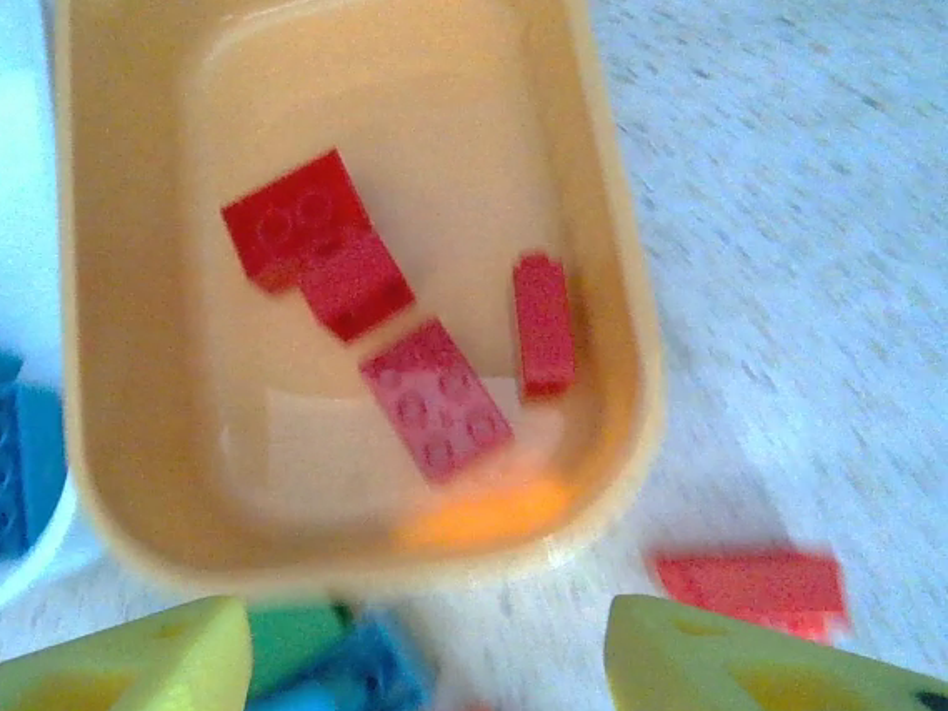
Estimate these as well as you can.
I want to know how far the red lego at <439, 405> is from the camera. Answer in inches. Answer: 8.4 inches.
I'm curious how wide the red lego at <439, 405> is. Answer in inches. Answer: 1.2 inches.
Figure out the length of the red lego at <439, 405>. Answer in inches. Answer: 1.8 inches.
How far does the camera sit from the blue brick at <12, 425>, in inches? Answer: 9.5 inches.
